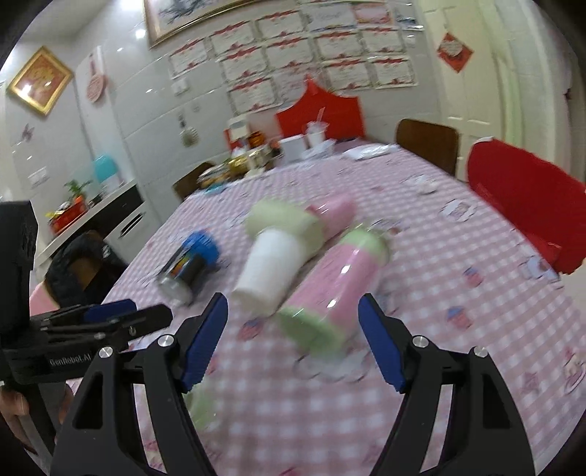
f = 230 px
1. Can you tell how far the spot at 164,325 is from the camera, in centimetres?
About 13.3 centimetres.
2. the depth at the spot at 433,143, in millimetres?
The spot at 433,143 sits about 644 millimetres away.
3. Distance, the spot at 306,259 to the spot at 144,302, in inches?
Roughly 11.7 inches in a straight line.
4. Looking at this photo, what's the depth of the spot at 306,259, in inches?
Its depth is about 11.7 inches.
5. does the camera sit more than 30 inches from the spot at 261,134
yes
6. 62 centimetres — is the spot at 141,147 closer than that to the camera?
no
